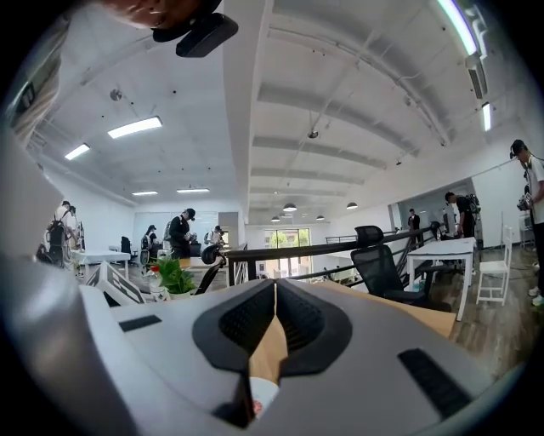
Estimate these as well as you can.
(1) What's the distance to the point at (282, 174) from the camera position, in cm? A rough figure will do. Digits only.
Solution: 473
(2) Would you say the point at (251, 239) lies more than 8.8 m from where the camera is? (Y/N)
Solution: N
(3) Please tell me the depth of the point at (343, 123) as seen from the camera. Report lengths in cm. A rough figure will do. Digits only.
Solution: 253
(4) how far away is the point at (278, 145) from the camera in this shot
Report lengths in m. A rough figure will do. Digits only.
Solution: 3.29
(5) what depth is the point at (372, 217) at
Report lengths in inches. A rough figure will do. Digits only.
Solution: 210
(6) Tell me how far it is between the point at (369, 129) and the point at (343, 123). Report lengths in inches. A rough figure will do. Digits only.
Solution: 26
